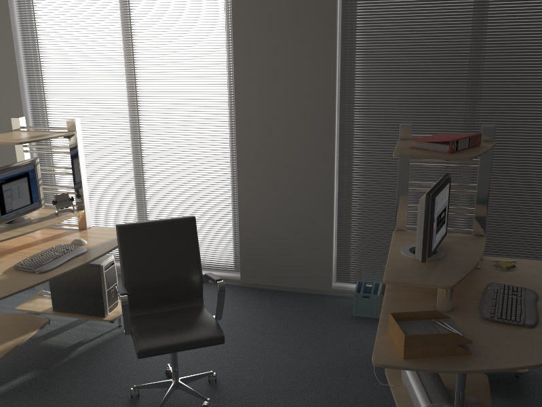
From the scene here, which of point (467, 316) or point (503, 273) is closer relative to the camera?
point (467, 316)

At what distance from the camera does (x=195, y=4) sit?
16.0 feet

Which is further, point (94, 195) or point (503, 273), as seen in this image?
point (94, 195)

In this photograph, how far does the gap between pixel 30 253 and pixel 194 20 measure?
2270 mm

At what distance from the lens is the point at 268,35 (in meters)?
4.61

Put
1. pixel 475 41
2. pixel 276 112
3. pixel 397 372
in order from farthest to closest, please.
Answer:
1. pixel 276 112
2. pixel 475 41
3. pixel 397 372

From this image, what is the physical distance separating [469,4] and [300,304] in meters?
2.55

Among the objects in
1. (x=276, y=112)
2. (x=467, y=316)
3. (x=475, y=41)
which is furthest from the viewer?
(x=276, y=112)

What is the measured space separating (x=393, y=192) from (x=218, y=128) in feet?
4.95

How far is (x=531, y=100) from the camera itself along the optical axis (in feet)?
14.2

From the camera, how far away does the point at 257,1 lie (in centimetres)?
456

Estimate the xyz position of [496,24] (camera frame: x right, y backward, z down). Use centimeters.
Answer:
(156, -427, -124)

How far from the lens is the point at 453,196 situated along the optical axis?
466 centimetres

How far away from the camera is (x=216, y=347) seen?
4.21 metres

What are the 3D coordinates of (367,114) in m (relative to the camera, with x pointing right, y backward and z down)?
(0.73, -4.65, -0.68)

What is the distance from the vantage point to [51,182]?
5.55 metres

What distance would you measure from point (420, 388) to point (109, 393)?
6.22ft

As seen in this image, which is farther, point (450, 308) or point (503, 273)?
point (503, 273)

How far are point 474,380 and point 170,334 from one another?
66.0 inches

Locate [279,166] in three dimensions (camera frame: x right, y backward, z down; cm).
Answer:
(6, -487, -30)

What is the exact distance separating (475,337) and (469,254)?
71cm

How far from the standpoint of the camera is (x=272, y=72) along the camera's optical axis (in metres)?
4.68

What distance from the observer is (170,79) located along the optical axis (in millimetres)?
4968
